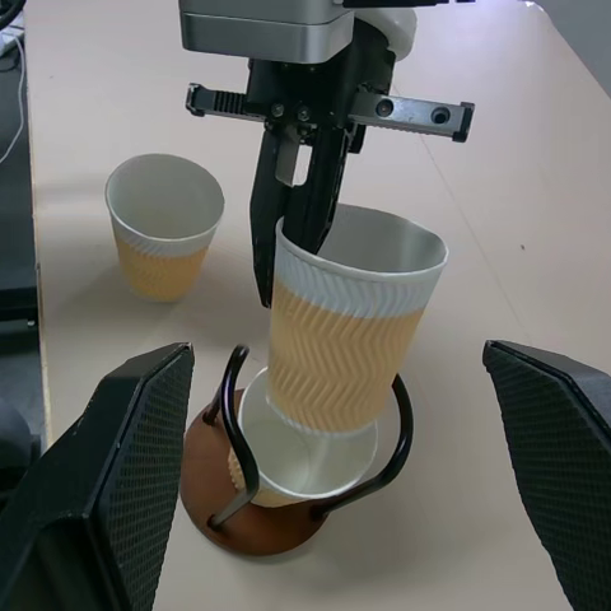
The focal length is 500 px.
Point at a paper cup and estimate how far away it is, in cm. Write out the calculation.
Position in the image: (163, 200)
Edges: (130, 284), (181, 158)
Apparent span = √((181 - 130)² + (284 - 158)²) = 136 px
Actual span ≈ 9.2 cm
Distance = focal length · actual span / apparent span = 500 · 9.2 / 136 = 33.8 cm
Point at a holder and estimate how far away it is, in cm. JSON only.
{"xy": [243, 527], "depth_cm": 30.2}
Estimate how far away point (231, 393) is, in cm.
22.5
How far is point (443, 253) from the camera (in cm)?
19.9
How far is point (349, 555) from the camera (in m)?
0.31
